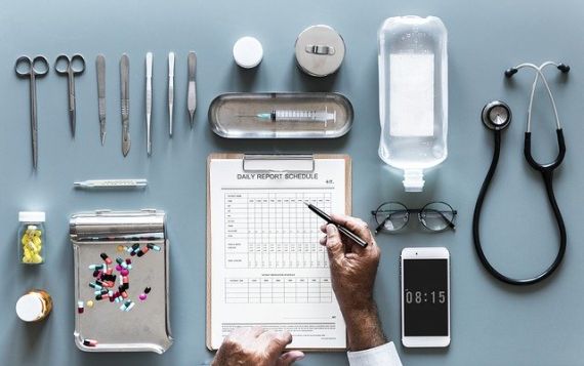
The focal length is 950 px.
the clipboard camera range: 1.47 metres
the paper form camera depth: 1.47 metres
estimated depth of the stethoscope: 1.45 metres
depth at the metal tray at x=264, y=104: 1.46 metres
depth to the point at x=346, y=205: 1.47 metres
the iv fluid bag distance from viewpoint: 1.42 metres
